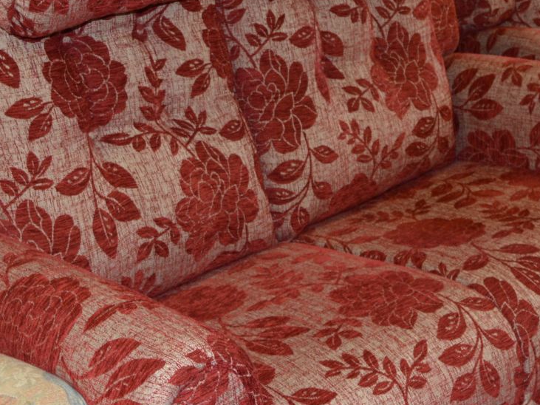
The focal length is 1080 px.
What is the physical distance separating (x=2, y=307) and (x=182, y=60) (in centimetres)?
54

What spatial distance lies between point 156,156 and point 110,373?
1.75 feet

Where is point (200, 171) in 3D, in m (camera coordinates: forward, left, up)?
(1.67, 0.10, 0.05)

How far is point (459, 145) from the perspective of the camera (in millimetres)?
2142

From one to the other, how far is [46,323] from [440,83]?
104cm

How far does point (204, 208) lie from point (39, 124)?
27 cm

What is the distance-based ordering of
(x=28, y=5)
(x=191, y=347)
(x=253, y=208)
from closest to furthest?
(x=191, y=347) → (x=28, y=5) → (x=253, y=208)

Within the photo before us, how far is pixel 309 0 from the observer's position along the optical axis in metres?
1.89

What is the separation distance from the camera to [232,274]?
1692 mm

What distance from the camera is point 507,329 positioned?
152cm

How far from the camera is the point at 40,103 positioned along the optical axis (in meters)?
1.55

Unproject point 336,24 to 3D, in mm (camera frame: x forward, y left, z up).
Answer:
(1904, -118, 317)

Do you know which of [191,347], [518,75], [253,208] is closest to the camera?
[191,347]

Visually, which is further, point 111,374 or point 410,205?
point 410,205

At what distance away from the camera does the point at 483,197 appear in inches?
74.8

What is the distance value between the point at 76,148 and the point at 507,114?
870 mm

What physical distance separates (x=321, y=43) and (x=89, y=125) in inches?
18.9

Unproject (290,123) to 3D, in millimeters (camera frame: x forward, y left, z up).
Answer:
(1817, -36, 134)

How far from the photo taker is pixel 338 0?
1914 mm

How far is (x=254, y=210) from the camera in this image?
1.73 metres

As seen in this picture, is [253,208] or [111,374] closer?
[111,374]

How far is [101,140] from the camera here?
1.61m
